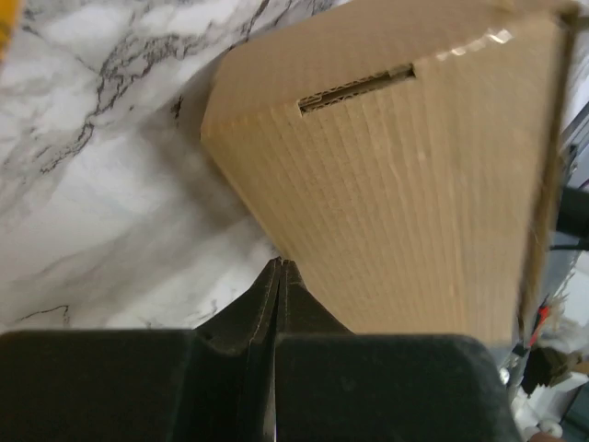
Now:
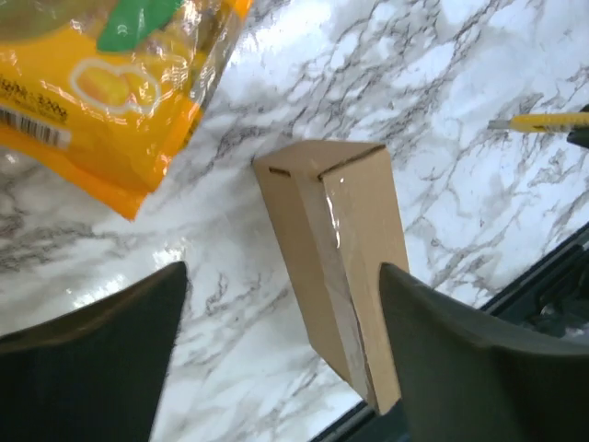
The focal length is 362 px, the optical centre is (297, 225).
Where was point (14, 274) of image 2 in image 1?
out of view
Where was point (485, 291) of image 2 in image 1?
hidden
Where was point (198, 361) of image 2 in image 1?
out of view
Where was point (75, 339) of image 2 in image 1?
on the gripper
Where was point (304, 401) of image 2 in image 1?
hidden
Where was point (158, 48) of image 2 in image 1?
out of view
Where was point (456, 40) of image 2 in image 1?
out of view
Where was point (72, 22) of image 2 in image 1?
out of view
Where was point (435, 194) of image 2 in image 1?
hidden
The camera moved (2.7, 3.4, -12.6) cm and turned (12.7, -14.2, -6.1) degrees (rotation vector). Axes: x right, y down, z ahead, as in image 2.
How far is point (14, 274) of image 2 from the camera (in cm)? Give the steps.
Same point in image 1: out of view, so can't triangulate
Depth ≈ 22.3 cm
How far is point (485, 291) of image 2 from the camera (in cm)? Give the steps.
Same point in image 1: hidden, so can't triangulate
Depth ≈ 43.6 cm
